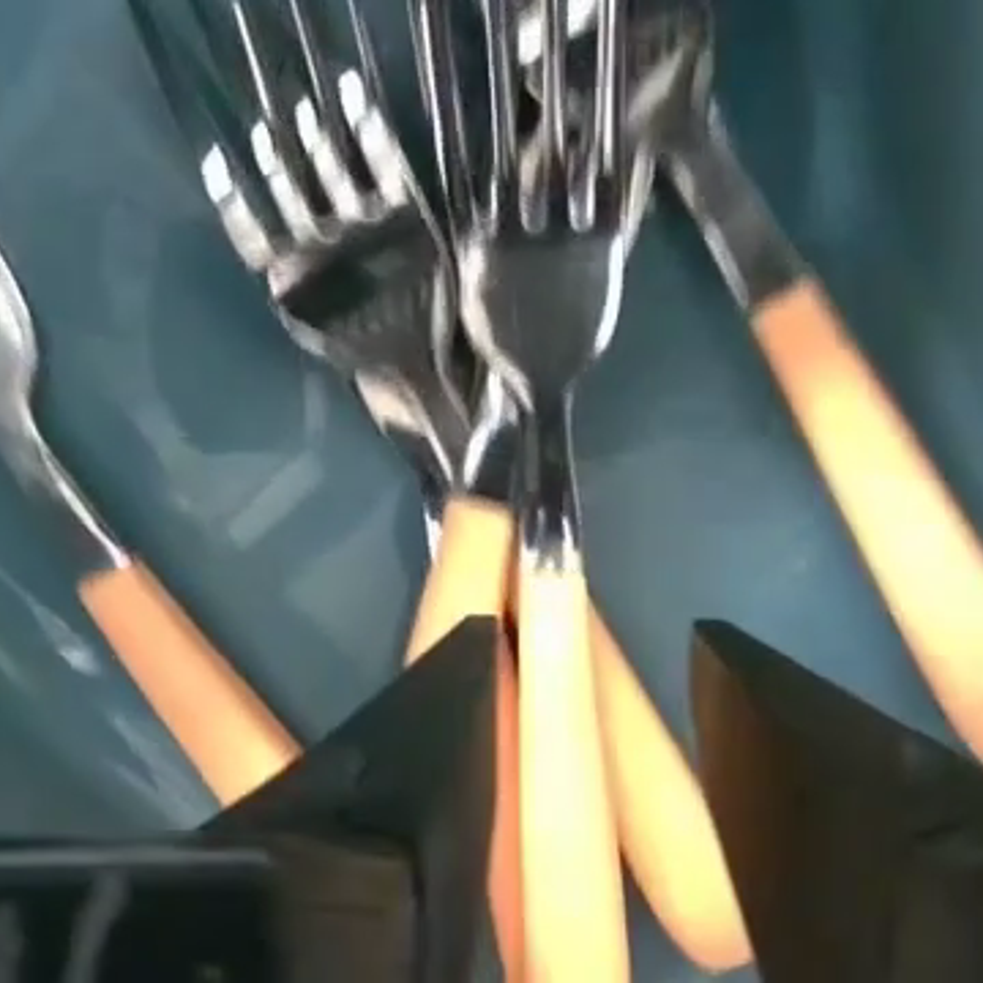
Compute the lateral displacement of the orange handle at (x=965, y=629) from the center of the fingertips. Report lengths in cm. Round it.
right by 6

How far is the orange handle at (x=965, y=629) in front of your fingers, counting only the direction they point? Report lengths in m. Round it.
0.03

